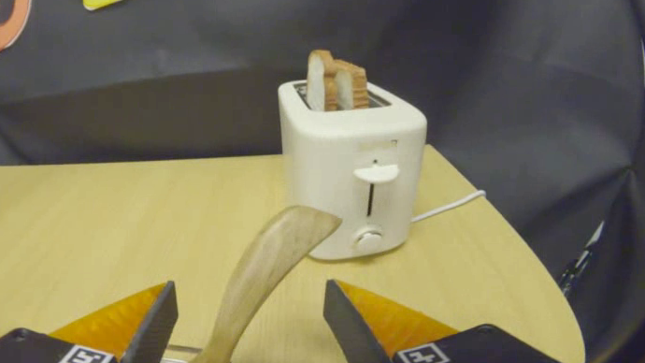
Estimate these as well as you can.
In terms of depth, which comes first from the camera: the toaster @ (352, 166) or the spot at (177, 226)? The toaster @ (352, 166) is in front.
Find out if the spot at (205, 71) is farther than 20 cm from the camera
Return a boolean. True
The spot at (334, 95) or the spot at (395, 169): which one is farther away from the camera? The spot at (334, 95) sits farther back.
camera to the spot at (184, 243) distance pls That's 32.5 cm.
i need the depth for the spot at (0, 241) It's about 26.3 cm away.
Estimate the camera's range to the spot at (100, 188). 42.6 cm.
